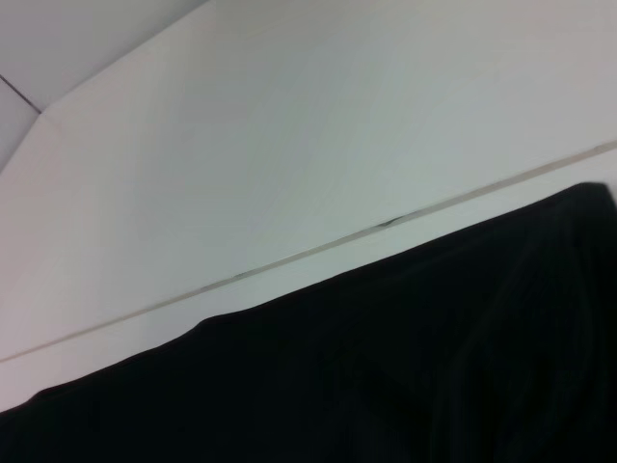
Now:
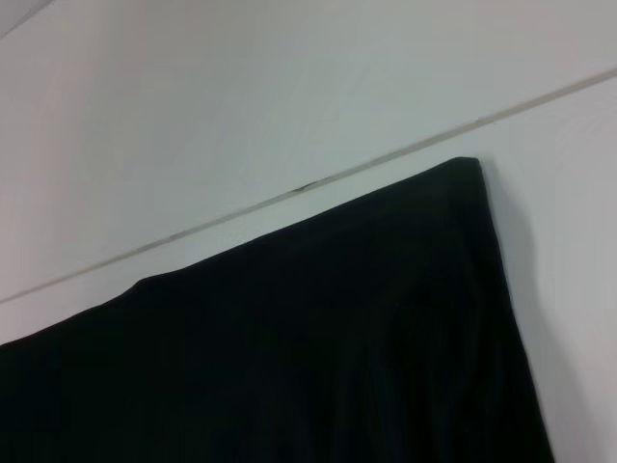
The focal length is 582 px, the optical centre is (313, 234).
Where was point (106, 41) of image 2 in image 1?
[168, 94]
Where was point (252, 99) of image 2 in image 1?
[325, 138]
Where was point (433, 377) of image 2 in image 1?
[581, 429]
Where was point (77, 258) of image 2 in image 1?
[131, 298]
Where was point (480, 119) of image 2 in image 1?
[600, 145]
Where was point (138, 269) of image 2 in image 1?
[199, 309]
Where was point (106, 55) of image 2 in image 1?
[168, 106]
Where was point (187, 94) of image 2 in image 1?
[254, 136]
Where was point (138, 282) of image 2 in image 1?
[202, 321]
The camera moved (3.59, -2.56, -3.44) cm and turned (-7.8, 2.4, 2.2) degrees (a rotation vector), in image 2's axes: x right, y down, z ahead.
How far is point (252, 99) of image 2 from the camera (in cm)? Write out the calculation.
Same point in image 1: (325, 138)
Lens distortion: small
With the camera's turn undone = (325, 138) rotated by (7.8, -2.4, -2.2) degrees = (295, 54)
Disparity in y = 54 − 99 = -45 px
Pixels from centre = 54 − 234 = -180 px
Depth = (focal length × move down − pixels from centre × move ahead) ÷ disparity = (582 × (-2.56) − (-180) × (-3.44)) ÷ (-45) = (-1489.92 − 619.2) ÷ (-45) = -2109.12 ÷ (-45) = 46.9 cm
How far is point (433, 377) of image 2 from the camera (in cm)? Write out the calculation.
Same point in image 1: (581, 429)
Lens distortion: small
With the camera's turn undone = (581, 429) rotated by (7.8, -2.4, -2.2) degrees = (549, 332)
Disparity in x = 549 − 433 = 116 px
Pixels from centre = 549 − 313 = 236 px
Depth = (focal length × move right − pixels from centre × move ahead) ÷ disparity = (582 × 3.59 − 236 × (-3.44)) ÷ 116 = (2089.38 − (-811.84)) ÷ 116 = 2901.22 ÷ 116 = 25.0 cm
